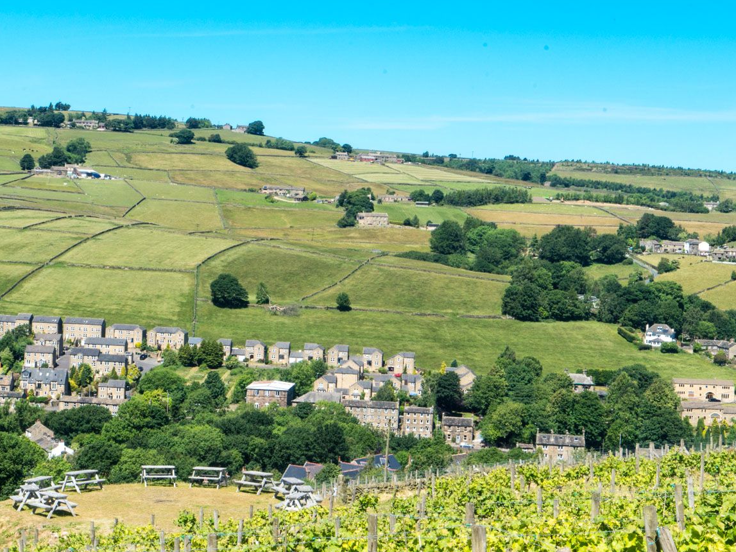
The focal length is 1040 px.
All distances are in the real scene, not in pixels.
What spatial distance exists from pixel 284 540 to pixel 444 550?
16.6ft

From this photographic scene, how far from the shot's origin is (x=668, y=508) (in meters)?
19.4

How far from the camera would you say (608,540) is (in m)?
13.8

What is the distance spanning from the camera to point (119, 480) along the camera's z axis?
183 ft

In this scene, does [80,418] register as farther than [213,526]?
Yes

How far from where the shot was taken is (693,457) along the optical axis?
34.4 meters

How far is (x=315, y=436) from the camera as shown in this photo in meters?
69.3

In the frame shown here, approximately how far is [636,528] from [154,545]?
12968mm

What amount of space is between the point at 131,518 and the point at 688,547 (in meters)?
23.4

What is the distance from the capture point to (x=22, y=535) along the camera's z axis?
911 inches

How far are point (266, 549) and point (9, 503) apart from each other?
19831 mm

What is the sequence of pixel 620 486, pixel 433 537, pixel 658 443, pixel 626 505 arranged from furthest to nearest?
pixel 658 443 > pixel 620 486 > pixel 626 505 > pixel 433 537

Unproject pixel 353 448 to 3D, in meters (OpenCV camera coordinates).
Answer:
(-0.99, 12.13, 72.41)

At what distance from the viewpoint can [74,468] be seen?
58.8 metres

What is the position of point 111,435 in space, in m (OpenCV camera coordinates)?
(-17.86, 11.12, 71.92)

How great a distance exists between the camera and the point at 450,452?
72.9m

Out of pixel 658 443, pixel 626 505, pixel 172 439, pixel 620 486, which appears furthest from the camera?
pixel 658 443

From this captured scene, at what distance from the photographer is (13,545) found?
1170 inches

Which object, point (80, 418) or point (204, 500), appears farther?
point (80, 418)

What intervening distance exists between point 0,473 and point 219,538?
2495 centimetres

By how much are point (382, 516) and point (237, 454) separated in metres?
43.2

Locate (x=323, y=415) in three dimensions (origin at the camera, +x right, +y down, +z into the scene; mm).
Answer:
(-3371, 10649, 78566)
